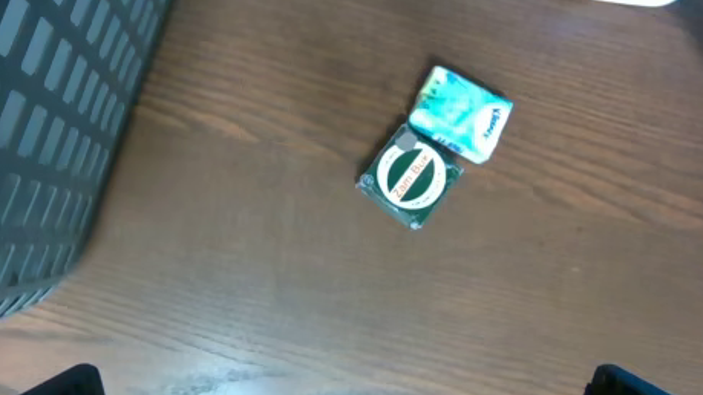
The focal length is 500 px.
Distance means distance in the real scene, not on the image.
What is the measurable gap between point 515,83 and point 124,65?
322 millimetres

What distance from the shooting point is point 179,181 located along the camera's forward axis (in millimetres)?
409

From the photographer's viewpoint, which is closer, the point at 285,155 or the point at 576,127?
the point at 285,155

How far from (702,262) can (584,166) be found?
13.8 cm

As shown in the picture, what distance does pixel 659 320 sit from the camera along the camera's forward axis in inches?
17.21

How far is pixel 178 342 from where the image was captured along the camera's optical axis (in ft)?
1.289

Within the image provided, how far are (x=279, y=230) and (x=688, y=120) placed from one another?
1.269 feet

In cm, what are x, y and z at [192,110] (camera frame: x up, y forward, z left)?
(7.2, 41.8, 13.4)

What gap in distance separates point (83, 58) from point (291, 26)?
200 mm

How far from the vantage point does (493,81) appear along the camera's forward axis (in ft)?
1.474

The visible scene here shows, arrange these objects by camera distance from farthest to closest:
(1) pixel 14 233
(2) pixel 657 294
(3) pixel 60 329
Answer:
(2) pixel 657 294, (3) pixel 60 329, (1) pixel 14 233

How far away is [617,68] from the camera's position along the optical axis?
1.522ft

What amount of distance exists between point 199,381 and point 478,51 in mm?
370

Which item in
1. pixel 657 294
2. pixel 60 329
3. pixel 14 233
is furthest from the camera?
pixel 657 294

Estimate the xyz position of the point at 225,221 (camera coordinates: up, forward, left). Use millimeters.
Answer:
(-20, 409, 104)

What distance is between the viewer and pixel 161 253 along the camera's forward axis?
1.314ft

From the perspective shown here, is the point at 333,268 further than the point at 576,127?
No

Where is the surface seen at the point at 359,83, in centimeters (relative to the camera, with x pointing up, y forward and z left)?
(9.8, 43.6, -0.6)

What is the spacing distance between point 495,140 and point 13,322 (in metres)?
0.412

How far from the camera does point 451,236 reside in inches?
16.83

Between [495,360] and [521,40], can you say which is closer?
[495,360]

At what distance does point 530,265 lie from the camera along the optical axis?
0.431 m

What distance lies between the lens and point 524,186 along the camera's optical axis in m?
0.440
